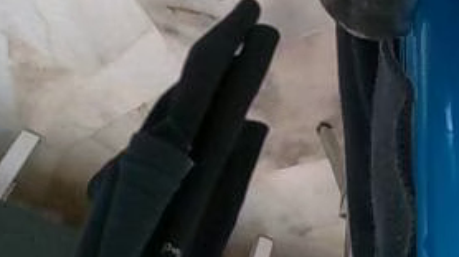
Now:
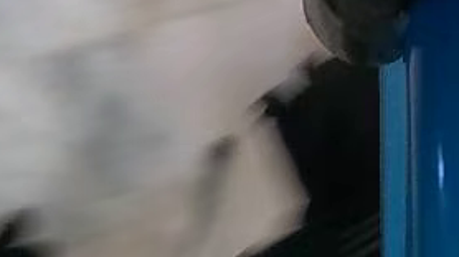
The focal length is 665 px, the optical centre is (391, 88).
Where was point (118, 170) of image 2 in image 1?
out of view
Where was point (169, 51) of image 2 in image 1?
out of view
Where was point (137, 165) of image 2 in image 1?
out of view
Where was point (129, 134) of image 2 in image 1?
out of view
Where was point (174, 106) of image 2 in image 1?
out of view
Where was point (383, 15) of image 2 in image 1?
on the gripper
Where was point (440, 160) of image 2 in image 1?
on the gripper
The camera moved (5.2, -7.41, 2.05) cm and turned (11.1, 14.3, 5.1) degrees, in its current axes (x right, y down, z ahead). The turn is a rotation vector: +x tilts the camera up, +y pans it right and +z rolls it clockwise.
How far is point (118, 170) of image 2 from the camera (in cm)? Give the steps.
In image 1: out of view, so can't triangulate
Depth by eye ≈ 95.1 cm
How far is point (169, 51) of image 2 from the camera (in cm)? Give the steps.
In image 1: out of view, so can't triangulate
Depth by eye ≈ 86.1 cm
